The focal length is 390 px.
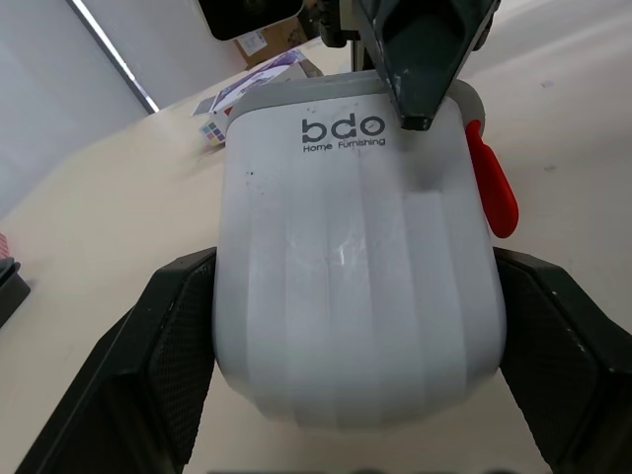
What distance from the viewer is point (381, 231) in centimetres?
7.5

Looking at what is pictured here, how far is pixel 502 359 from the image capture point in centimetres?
8.3

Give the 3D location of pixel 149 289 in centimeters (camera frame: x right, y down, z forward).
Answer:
(-3.1, 1.0, 7.3)

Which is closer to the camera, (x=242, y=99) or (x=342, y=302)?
(x=342, y=302)

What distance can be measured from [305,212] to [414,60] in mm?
35

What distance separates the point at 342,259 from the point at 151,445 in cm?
4.5

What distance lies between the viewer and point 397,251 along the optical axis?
0.241ft

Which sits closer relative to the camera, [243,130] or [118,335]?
[118,335]

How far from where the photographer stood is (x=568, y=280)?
7.1 centimetres

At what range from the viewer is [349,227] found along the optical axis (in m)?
0.077

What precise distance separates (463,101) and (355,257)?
57 millimetres

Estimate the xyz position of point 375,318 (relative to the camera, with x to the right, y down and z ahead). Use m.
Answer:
(0.010, 0.015, 0.069)

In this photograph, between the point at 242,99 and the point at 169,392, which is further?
the point at 242,99

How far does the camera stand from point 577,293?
0.222ft

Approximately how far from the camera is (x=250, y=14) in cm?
14.9

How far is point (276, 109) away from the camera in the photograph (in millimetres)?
93

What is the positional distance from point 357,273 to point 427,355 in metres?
0.019

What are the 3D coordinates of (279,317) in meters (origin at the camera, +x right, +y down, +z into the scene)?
(-0.007, 0.015, 0.072)

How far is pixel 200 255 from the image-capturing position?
0.093 m

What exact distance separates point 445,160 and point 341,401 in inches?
2.08
